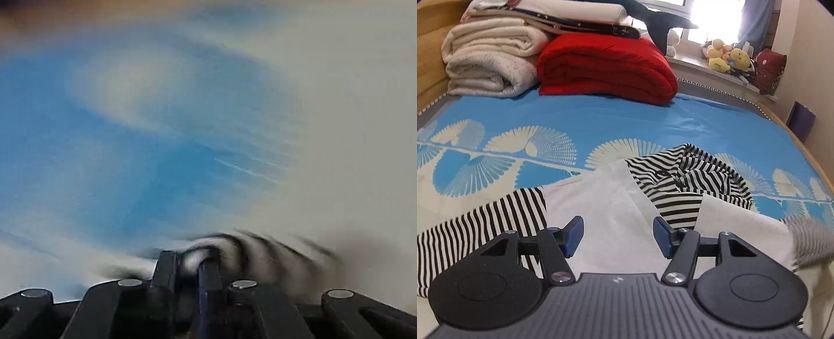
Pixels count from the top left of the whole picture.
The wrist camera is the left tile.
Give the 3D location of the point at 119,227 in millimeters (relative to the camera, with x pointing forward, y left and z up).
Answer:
(403, 83, -54)

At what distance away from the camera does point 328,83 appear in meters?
0.406

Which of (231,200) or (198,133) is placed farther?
(198,133)

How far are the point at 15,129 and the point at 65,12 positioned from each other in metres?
0.285

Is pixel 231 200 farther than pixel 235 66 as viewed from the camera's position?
No

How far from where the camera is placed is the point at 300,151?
1.223 ft

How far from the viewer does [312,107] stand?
397 mm

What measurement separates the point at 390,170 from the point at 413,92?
0.084 meters

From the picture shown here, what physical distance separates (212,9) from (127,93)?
0.556 ft

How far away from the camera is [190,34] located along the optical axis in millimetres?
568

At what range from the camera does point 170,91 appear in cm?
50.7

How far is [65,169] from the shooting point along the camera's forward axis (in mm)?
496

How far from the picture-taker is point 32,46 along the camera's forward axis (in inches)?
30.82

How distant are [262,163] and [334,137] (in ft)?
0.222

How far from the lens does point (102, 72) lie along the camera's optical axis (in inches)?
23.76

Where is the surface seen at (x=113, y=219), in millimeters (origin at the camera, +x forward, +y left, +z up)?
(412, 91, -48)

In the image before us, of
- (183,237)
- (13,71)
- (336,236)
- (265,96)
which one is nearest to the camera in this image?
(336,236)
